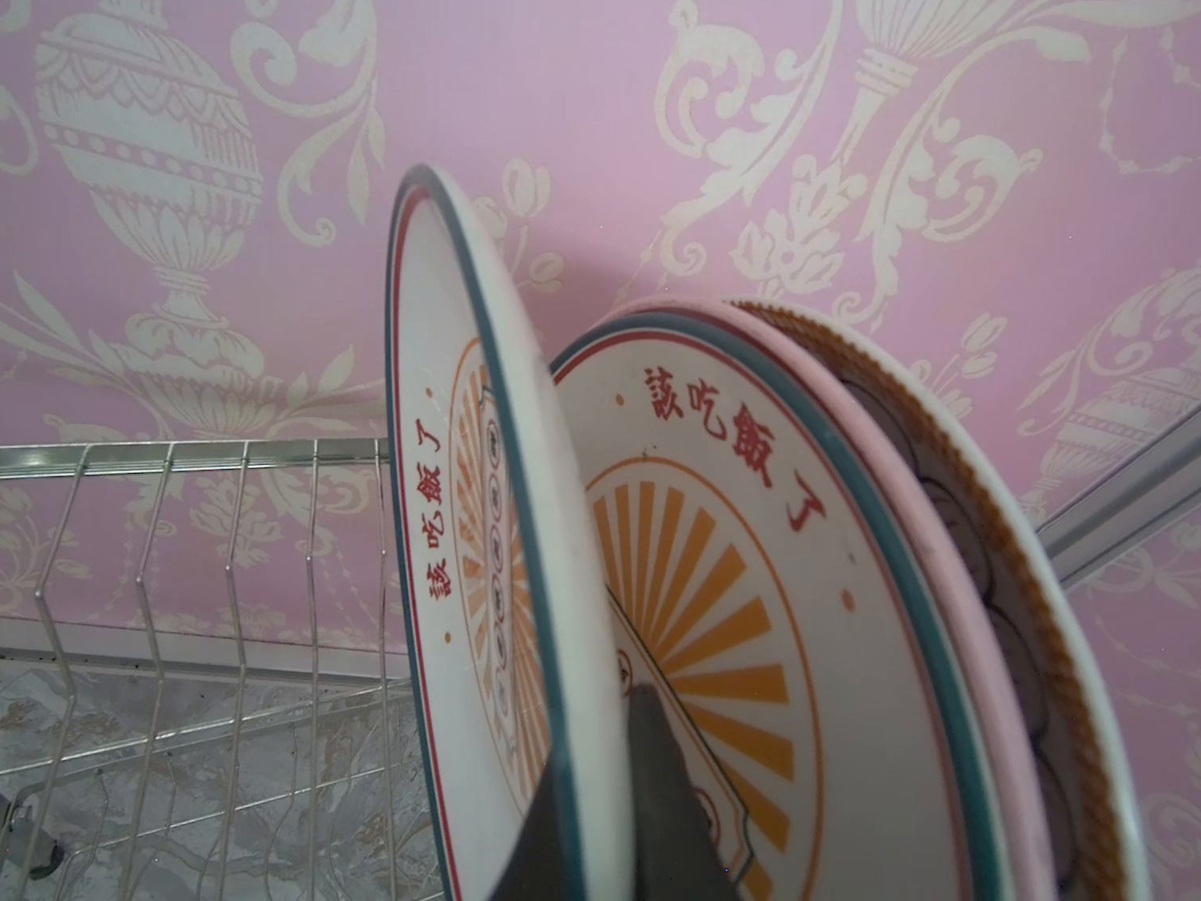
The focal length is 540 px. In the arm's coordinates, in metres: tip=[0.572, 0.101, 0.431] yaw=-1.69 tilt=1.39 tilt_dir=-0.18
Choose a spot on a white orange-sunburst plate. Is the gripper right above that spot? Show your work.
White orange-sunburst plate: at (773, 609)
Going straight down, the gripper lands: below the image
Gap right in the image ≈ 0.034 m
Gap up in the image ≈ 0.020 m
Image right, in the arm's axes = (cos(yaw), sin(yaw)) = (cos(-1.69), sin(-1.69)) = (-0.119, -0.993)
Image up, in the arm's axes = (-sin(yaw), cos(yaw)) = (0.993, -0.119)
Move = gap right · image right + gap up · image up = 0.034 · (-0.119, -0.993) + 0.020 · (0.993, -0.119) = (0.016, -0.036) m
New position = tip + move = (0.572, 0.101) + (0.016, -0.036) = (0.588, 0.065) m
Length of the move = √(0.016² + (-0.036)²) = 0.039 m
Lined up (within 0.02 m)? 0.039 ≥ 0.02, so no
